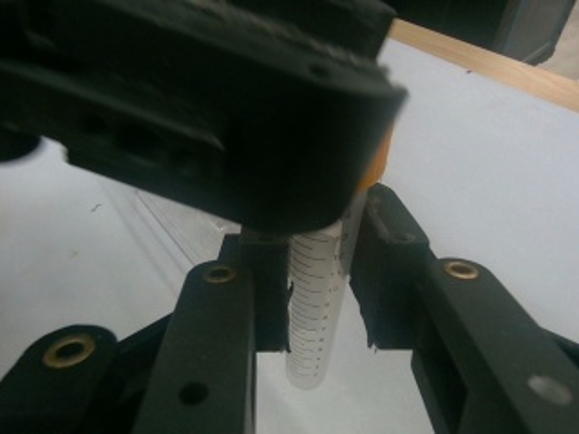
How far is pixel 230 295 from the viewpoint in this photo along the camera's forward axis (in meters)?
0.076

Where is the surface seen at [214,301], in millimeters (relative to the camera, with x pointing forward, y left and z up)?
(74, 14, -16)

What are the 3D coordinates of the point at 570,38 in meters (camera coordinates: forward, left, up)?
(2.049, -1.476, 0.936)

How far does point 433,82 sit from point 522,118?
0.089 m

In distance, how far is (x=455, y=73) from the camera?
391 millimetres

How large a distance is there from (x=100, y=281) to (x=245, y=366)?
198 mm

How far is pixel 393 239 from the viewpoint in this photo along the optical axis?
8.8 centimetres

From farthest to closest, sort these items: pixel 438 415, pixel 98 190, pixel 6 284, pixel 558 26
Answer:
pixel 558 26 > pixel 98 190 > pixel 6 284 > pixel 438 415

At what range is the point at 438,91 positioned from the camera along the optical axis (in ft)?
1.206

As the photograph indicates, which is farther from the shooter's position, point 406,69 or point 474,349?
point 406,69

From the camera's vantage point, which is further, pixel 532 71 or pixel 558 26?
pixel 558 26

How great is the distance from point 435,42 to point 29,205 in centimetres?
47.4

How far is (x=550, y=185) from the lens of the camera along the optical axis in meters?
0.274

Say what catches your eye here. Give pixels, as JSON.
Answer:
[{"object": "clear graduated tube", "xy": [315, 299]}]

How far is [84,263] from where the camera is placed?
239 mm

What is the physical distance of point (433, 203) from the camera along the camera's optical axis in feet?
0.870

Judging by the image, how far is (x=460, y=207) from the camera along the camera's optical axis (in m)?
0.263

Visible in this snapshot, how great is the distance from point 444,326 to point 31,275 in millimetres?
242
